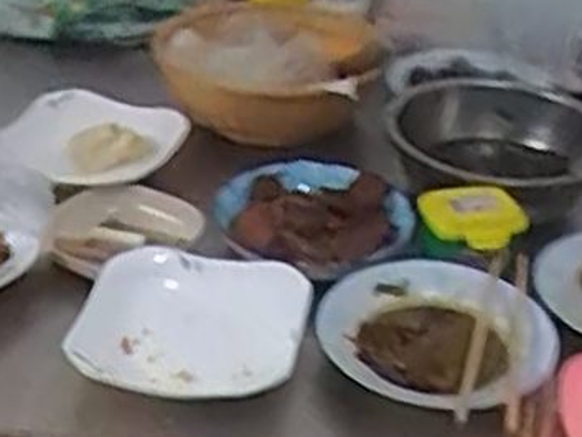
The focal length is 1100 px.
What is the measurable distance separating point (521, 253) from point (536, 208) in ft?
0.383

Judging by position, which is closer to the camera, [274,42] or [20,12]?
[274,42]

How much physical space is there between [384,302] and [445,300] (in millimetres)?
58

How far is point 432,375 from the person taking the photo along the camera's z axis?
91.8 cm

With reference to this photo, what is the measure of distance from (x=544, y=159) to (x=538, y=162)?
19mm

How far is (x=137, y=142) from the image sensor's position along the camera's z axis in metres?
1.331

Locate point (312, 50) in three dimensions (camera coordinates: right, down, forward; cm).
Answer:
(2.6, -20.2, 132.3)

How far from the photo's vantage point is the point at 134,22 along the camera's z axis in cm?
160.2

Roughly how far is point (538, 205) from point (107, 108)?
541 millimetres

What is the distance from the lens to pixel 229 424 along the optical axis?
2.941 feet

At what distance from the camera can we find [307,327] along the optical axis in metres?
0.972

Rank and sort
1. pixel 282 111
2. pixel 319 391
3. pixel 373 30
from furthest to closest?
pixel 373 30, pixel 282 111, pixel 319 391

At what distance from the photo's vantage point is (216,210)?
1157mm

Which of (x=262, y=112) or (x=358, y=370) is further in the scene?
(x=262, y=112)

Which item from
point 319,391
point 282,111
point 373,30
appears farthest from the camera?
point 373,30

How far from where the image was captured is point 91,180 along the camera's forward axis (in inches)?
47.68

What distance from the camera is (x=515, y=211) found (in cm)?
107.4

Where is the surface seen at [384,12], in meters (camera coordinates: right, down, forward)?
(0.125, -0.275, 1.465)

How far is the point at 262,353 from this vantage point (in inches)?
36.74

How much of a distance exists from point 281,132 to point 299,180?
0.437 ft

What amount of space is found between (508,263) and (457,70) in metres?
0.379

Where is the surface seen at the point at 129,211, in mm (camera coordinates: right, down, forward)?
(-170, -7, 1160)

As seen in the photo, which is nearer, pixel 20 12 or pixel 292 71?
pixel 292 71
